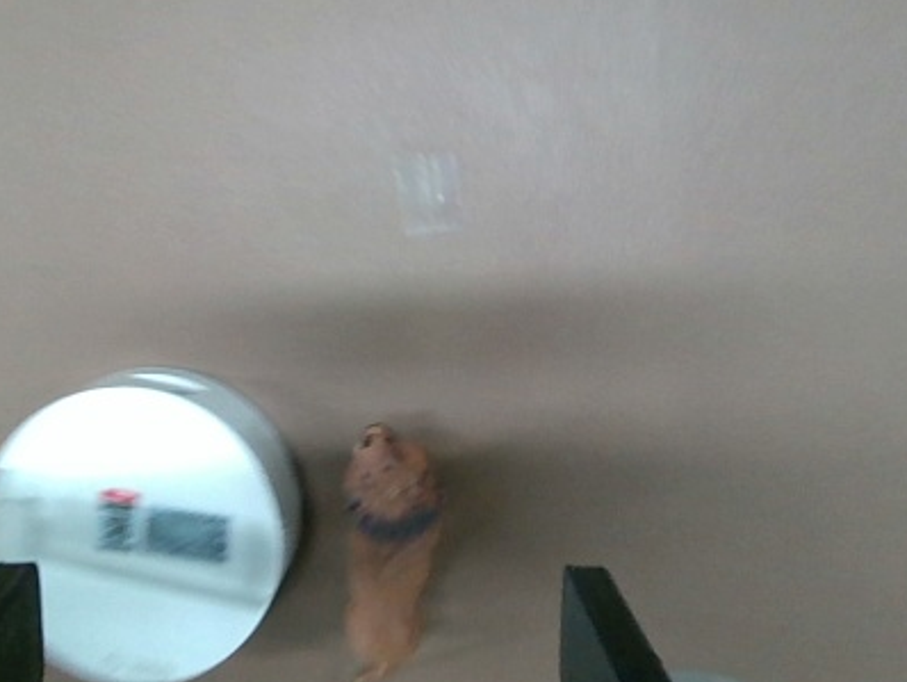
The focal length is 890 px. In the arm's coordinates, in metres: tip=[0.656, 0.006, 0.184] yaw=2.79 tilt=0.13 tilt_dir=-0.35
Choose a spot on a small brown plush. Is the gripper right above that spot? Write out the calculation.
Small brown plush: pixel (390, 491)
Spot straight below the gripper: (398, 366)
Offset right in the picture ≈ 0.004 m
Offset up in the picture ≈ -0.024 m
Picture right, in the arm's axes = (cos(yaw), sin(yaw)) = (cos(2.79), sin(2.79)) = (-0.939, 0.344)
Picture up, in the arm's axes = (-sin(yaw), cos(yaw)) = (-0.344, -0.939)
Move = offset right × picture right + offset up × picture up = 0.004 × (-0.939, 0.344) + (-0.024) × (-0.344, -0.939) = (0.004, 0.024) m
Goal = tip + move = (0.656, 0.006) + (0.004, 0.024) = (0.660, 0.030) m
Distance to move = √(0.004² + 0.024²) = 0.024 m
Lined up (within 0.02 m)? 0.024 ≥ 0.02, so no
